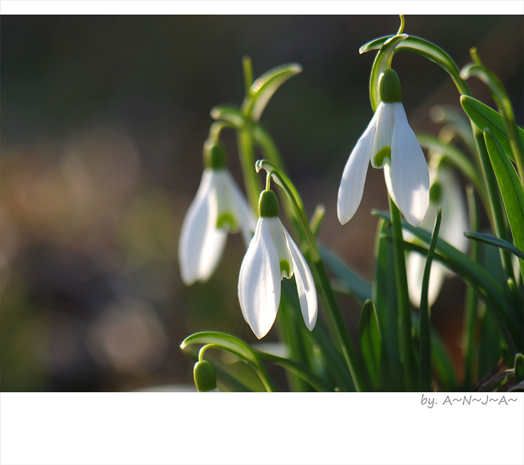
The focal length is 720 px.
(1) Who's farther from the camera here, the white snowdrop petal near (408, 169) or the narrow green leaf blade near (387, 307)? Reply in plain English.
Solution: The narrow green leaf blade is deeper.
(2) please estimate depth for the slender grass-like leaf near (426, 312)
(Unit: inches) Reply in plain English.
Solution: Depth: 5.4 inches.
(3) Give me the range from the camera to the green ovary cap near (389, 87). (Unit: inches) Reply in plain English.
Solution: Approximately 4.9 inches.
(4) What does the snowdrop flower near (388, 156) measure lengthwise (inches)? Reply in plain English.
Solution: close to 1.0 inches
